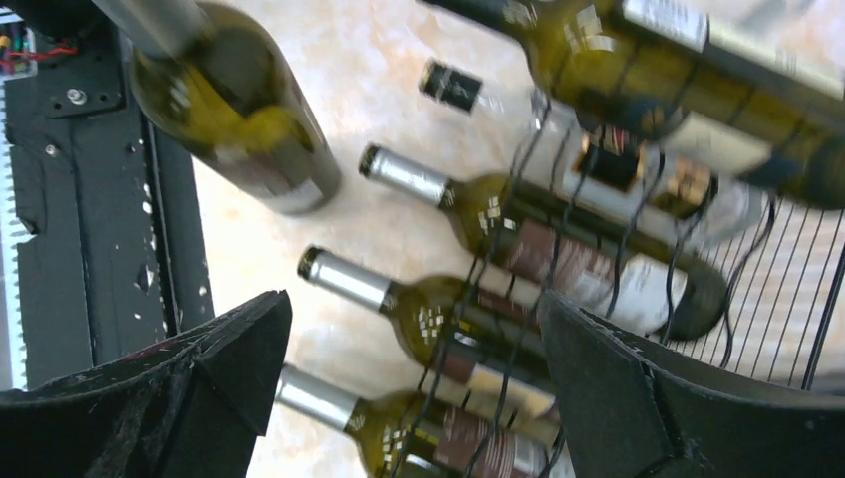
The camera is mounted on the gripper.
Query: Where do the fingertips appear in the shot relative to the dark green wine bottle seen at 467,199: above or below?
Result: Below.
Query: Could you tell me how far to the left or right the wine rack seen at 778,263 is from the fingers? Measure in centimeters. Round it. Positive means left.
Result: -34
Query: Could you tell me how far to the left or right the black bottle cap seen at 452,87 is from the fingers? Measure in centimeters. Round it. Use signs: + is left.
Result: -3
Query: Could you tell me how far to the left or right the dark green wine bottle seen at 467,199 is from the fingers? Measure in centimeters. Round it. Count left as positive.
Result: -4
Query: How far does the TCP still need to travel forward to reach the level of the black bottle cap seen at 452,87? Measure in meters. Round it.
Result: 0.24
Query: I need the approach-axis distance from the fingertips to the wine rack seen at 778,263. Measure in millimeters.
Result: 160
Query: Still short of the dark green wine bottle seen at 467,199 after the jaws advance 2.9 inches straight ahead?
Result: Yes.
